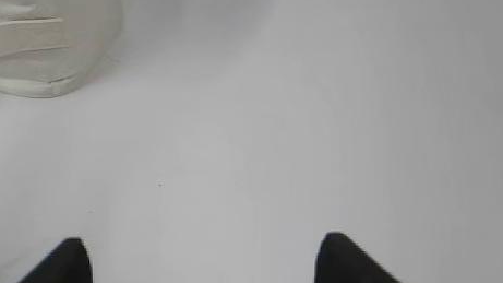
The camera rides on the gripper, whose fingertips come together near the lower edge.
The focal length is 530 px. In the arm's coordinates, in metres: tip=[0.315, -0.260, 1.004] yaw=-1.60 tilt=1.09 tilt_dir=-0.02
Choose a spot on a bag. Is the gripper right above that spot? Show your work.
Bag: at (2, 18)
Where the gripper would land: below the image
Error right in the image: about -0.141 m
Error up in the image: about 0.271 m
Image right, in the arm's axes = (cos(yaw), sin(yaw)) = (cos(-1.60), sin(-1.60)) = (-0.029, -1.000)
Image up, in the arm's axes = (-sin(yaw), cos(yaw)) = (1.000, -0.029)
Move = error right * image right + error up * image up = -0.141 * (-0.029, -1.000) + 0.271 * (1.000, -0.029) = (0.275, 0.133) m
Target = tip + move = (0.315, -0.260) + (0.275, 0.133) = (0.590, -0.127) m
Length of the move = sqrt(0.275^2 + 0.133^2) = 0.305 m
Lined up (within 0.02 m)? 0.305 >= 0.02, so no
